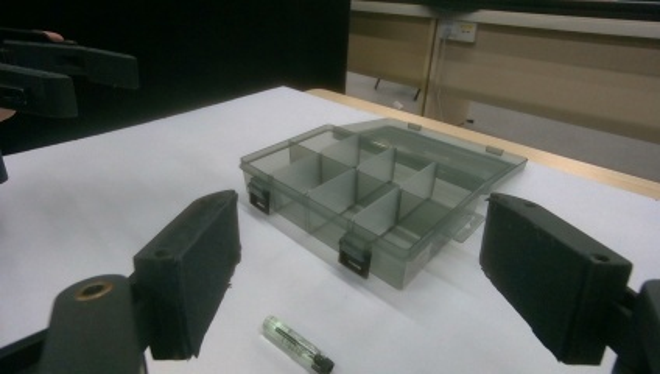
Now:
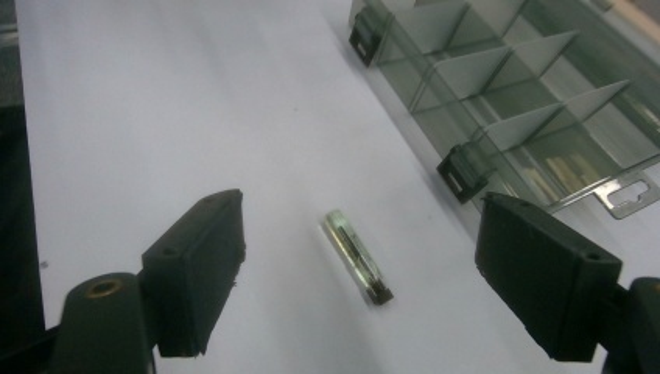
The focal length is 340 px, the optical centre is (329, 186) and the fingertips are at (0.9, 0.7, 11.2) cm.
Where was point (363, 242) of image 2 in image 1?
[298, 332]
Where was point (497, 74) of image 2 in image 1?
[357, 187]
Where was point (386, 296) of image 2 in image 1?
[328, 365]
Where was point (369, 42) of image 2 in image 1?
[262, 198]
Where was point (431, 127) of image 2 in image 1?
[326, 236]
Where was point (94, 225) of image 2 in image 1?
out of view
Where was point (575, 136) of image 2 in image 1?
[432, 206]
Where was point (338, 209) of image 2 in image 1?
[272, 315]
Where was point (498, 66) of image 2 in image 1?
[355, 182]
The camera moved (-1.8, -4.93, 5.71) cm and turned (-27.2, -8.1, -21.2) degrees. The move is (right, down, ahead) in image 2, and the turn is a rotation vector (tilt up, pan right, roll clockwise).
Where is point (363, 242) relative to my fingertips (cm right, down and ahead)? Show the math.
Match in image 1: (298, 332)
Lens distortion: small
With the camera's turn undone = (298, 332) rotated by (27.2, 8.1, 21.2) degrees = (328, 155)
Disparity in y = 155 - 242 = -87 px
Pixels from centre = 155 - 186 = -31 px
Depth = (focal length * move down - pixels from centre * move ahead) / disparity = (340 * (-4.93) - (-31) * 5.71) / (-87) = (-1676.2 - (-177.01)) / (-87) = -1499.19 / (-87) = 17.2 cm
Right of the camera = (x - centre x) * depth / focal length = (363 - 329) * 17.2 / 340 = 1.7 cm
Down from the camera = (y - centre y) * depth / focal length = (242 - 186) * 17.2 / 340 = 2.8 cm
Offset = (right, down, depth) - fingertips = (1.7, 2.8, 17.2) - (0.9, 0.7, 11.2) = (0.8, 2.1, 6.0) cm
If I closed now, would that point be between the fingertips? no
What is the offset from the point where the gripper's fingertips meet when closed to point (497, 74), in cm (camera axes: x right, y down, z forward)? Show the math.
Match in image 1: (357, 187)
Lens distortion: small
With the camera's turn undone = (357, 187) rotated by (27.2, 8.1, 21.2) degrees = (442, 37)
Disparity in x = 442 - 497 = -55 px
Pixels from centre = 442 - 329 = 113 px
Depth = (focal length * move right - pixels from centre * move ahead) / disparity = (340 * (-1.8) - 113 * 5.71) / (-55) = (-612 - 645.23) / (-55) = -1257.23 / (-55) = 22.9 cm
Right of the camera ≈ 11.4 cm
Down from the camera ≈ -7.7 cm
Offset = (right, down, depth) - fingertips = (11.4, -7.7, 22.9) - (0.9, 0.7, 11.2) = (10.5, -8.4, 11.7) cm
If I closed now, would that point be between the fingertips? no
